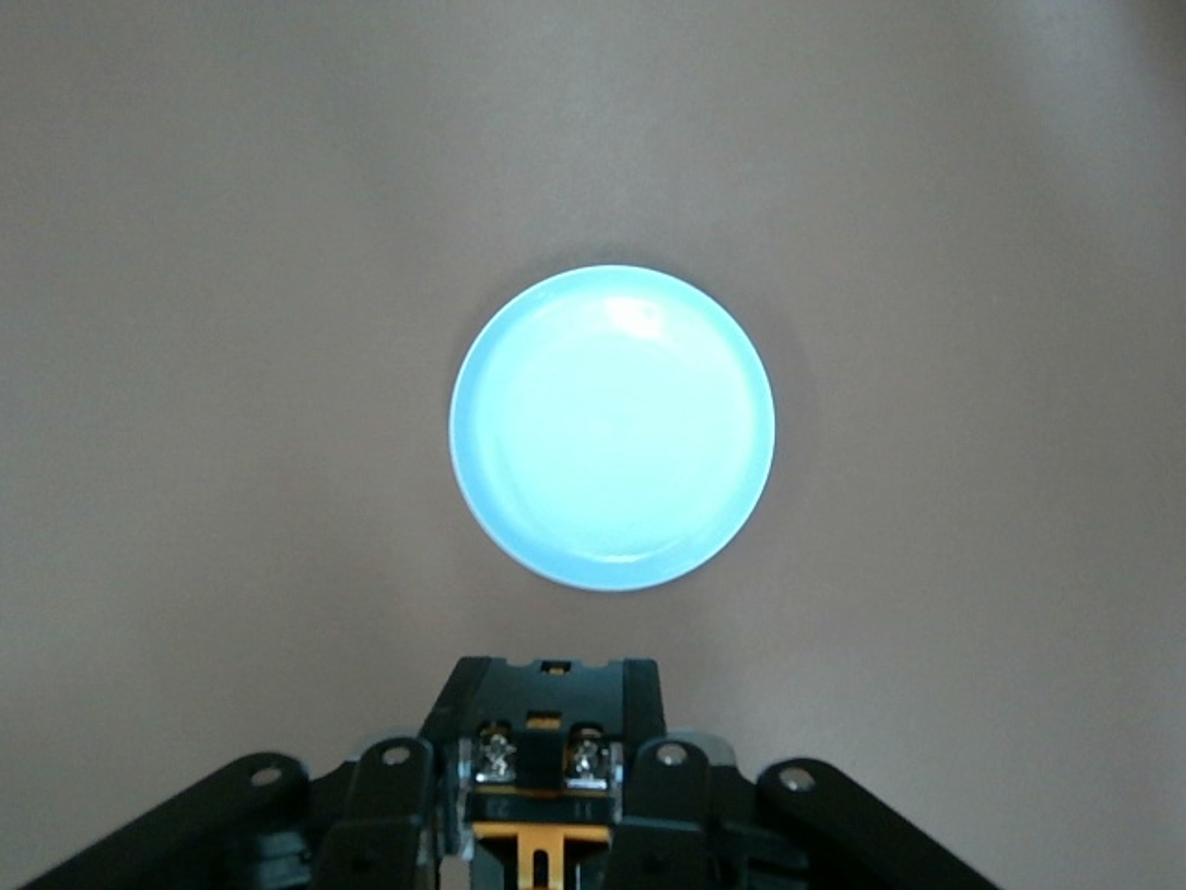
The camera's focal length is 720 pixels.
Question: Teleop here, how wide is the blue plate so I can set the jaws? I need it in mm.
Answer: 186

